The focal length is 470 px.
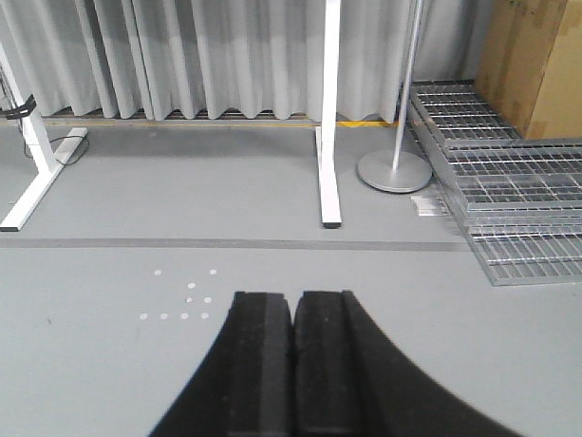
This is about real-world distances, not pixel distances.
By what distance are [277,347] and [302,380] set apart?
0.011 m

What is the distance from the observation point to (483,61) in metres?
1.821

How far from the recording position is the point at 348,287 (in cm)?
129.8

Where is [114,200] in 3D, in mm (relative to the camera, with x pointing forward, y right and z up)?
(1675, -625, 62)

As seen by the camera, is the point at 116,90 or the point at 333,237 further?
the point at 116,90

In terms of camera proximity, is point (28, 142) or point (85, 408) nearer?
point (85, 408)

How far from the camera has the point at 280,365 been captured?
0.101 m

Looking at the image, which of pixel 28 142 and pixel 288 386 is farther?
pixel 28 142

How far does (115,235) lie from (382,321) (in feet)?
2.896

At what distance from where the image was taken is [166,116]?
6.973ft

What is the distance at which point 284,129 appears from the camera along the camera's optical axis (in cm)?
209.5

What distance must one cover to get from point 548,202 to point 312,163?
0.834m

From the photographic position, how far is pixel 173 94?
209.6 cm

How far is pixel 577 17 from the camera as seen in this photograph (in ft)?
4.400

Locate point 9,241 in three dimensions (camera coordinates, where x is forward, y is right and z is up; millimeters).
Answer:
(1507, -890, -73)

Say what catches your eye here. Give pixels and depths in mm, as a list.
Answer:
- brown cardboard box (550, 54): 1412 mm
- steel floor grating (521, 198): 1508 mm

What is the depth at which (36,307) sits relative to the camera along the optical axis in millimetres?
1289

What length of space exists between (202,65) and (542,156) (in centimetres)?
134.6
